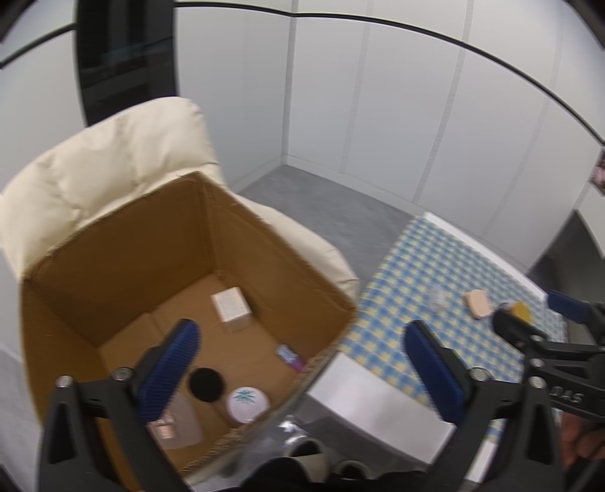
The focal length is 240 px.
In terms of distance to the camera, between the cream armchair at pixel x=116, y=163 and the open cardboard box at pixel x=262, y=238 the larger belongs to the cream armchair.
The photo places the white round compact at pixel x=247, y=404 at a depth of 10.8 inches.
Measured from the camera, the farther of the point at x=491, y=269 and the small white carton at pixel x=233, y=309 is the point at x=491, y=269.
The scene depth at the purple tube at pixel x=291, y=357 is 13.4 inches.
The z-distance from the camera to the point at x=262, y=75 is 40.3 inches.
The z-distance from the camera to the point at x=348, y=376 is 11.8 inches.
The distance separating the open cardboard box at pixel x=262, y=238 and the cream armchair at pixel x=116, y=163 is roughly 14.4 inches.
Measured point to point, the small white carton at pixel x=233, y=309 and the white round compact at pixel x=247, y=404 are 5.6 inches apart.
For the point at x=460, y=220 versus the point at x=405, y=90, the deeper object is the point at x=460, y=220.
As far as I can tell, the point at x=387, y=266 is 17.6 inches from the camera.
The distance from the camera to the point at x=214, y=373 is 12.0 inches.
